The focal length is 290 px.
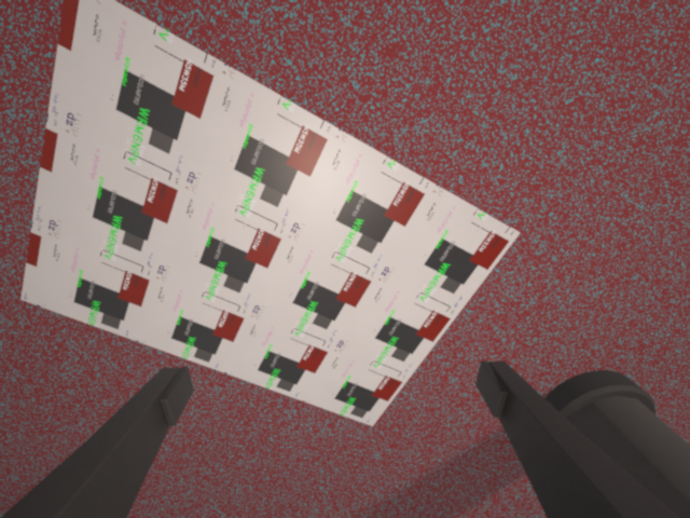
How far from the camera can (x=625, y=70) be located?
171 mm

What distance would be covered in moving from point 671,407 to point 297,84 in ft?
1.386

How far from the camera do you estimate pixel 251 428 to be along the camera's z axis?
0.269 metres

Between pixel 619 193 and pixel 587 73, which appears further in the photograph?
pixel 619 193

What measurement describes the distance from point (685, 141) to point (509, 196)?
11.1cm

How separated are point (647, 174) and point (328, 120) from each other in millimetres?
212

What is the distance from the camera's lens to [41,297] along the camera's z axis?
8.43 inches

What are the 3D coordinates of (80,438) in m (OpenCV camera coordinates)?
(-0.242, 0.164, 0.268)

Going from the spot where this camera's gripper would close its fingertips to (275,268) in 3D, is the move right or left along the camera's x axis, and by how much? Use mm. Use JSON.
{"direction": "left", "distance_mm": 47}

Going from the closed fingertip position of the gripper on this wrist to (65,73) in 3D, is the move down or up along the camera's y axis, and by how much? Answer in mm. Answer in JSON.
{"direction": "up", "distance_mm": 146}

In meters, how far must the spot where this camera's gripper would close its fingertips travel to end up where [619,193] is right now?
0.226

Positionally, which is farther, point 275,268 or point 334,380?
point 334,380

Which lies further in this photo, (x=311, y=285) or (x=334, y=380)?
(x=334, y=380)

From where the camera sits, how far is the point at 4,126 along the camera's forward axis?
0.173 metres

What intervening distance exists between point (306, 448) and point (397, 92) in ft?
1.008

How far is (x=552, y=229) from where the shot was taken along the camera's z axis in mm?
206

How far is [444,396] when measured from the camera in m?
0.261

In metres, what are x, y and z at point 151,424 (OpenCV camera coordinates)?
(-0.057, 0.049, 0.086)

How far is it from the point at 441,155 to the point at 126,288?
0.238m

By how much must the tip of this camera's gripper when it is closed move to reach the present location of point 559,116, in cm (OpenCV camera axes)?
(13.4, -12.9, 7.2)

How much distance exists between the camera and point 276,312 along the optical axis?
0.224 metres

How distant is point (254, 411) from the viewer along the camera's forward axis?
262 millimetres

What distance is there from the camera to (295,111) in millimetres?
174

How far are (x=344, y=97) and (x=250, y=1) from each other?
6.6cm

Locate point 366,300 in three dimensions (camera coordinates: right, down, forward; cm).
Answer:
(1.6, 3.2, 22.2)
